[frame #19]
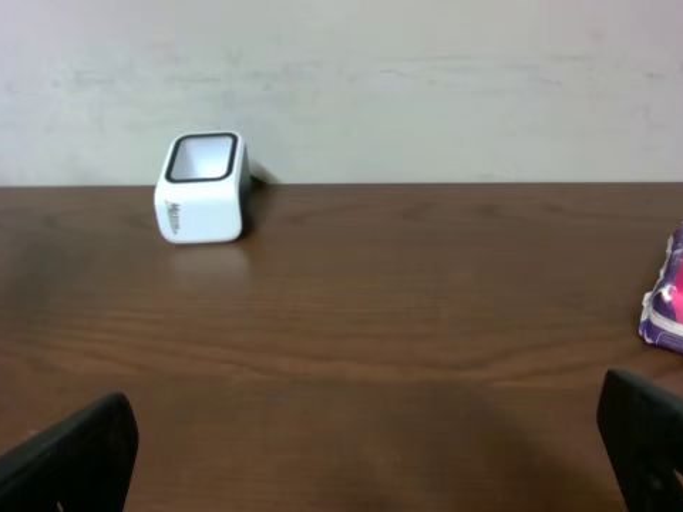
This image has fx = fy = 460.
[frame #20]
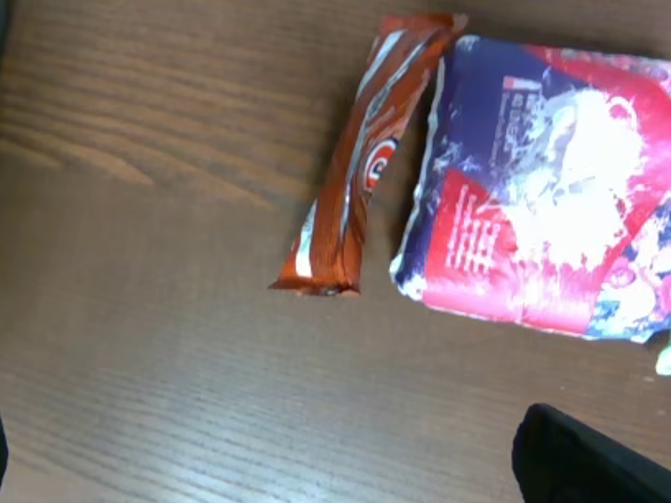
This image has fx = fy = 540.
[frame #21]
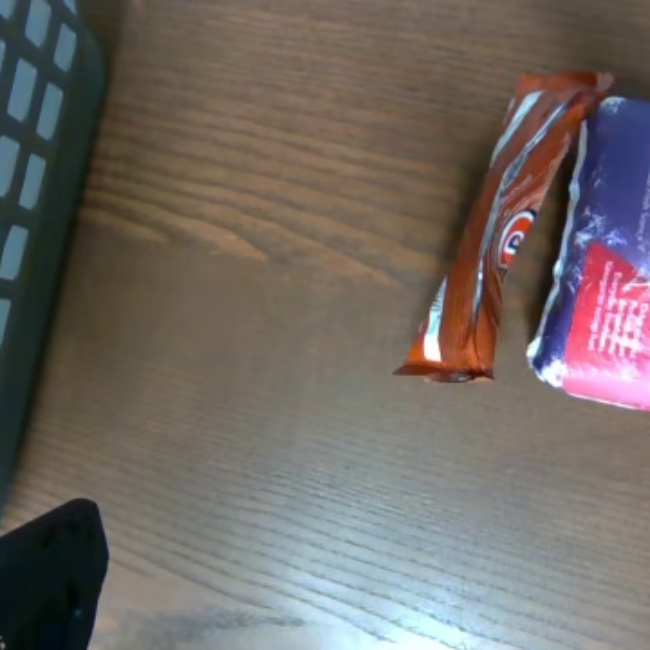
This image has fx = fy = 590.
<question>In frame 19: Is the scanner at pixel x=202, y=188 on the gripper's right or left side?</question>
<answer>left</answer>
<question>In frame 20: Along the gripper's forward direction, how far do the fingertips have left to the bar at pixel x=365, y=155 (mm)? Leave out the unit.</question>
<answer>211</answer>
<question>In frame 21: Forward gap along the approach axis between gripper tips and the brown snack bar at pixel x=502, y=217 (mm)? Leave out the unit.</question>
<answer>209</answer>
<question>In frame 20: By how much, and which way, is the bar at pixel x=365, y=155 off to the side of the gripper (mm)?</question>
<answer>right: 58</answer>
